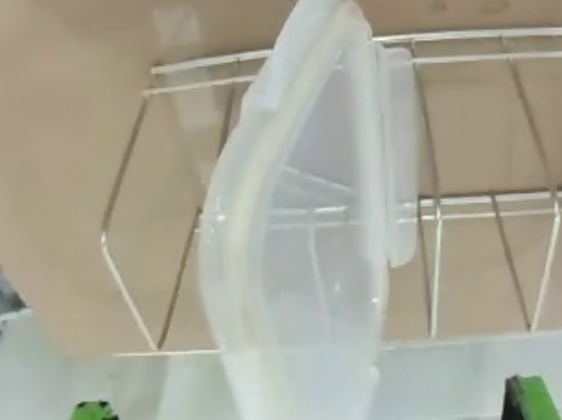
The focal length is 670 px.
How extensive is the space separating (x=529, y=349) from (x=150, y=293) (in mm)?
1323

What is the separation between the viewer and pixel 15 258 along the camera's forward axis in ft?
1.25

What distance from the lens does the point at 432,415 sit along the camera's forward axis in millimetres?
1426

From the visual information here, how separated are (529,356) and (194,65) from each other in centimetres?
141.2

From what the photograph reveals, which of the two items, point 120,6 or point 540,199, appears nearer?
point 120,6

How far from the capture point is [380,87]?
0.908 ft

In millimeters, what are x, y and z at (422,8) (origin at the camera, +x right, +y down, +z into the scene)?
(56, -82, 257)

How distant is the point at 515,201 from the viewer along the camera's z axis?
32.0 centimetres

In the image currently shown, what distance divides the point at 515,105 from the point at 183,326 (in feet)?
0.80

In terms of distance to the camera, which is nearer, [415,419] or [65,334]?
[65,334]

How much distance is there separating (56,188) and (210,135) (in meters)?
0.09

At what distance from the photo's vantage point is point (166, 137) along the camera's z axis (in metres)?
0.31

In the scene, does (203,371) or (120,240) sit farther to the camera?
(203,371)

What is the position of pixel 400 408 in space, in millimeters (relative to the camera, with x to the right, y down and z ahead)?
(270, 449, 1459)

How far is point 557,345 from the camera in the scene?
1.49 meters

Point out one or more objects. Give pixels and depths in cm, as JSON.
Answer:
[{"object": "rack", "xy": [476, 196], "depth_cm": 32.1}]

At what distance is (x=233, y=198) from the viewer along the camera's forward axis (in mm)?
154

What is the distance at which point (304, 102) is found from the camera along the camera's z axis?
17.2cm
